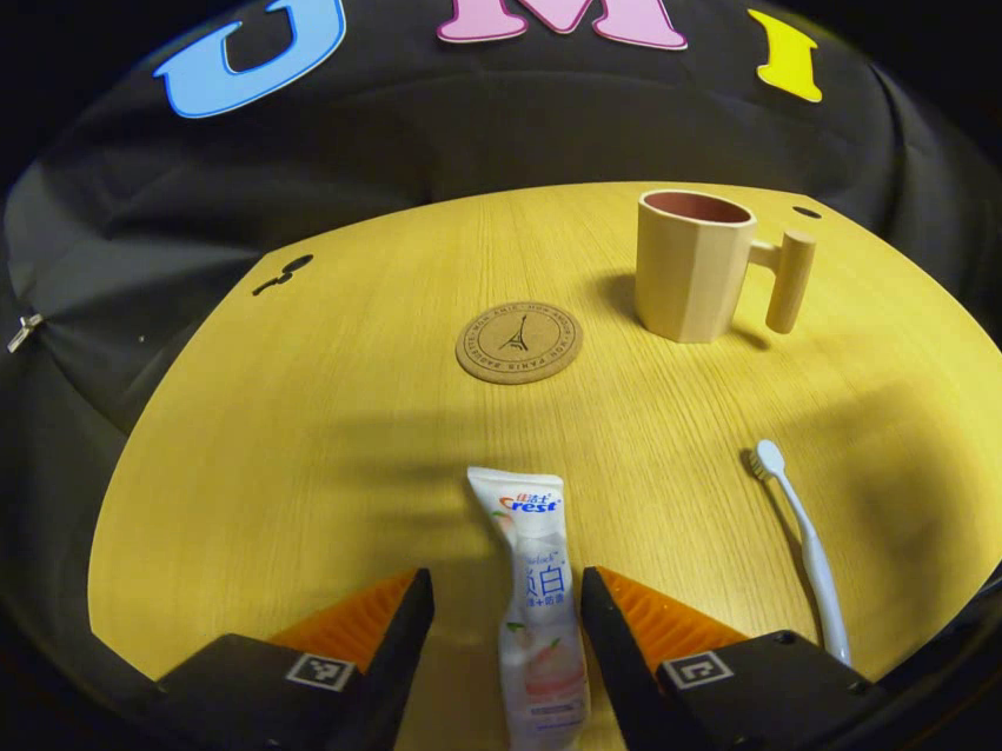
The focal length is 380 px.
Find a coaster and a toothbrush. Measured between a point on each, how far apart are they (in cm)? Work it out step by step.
Coaster: pixel (521, 339), depth: about 26.9 cm
Toothbrush: pixel (767, 463), depth: about 16.4 cm
Difference in the image plane: about 15.6 cm
Depth difference = 26.9 - 16.4 = 10.5 cm
Distance = sqrt(difference in the image plane^2 + depth difference^2) = sqrt(15.6^2 + 10.5^2) = 18.8 cm
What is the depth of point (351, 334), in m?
0.31
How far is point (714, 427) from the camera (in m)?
0.20
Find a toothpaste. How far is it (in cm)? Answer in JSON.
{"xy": [546, 696], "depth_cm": 10.3}
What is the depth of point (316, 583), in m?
0.17
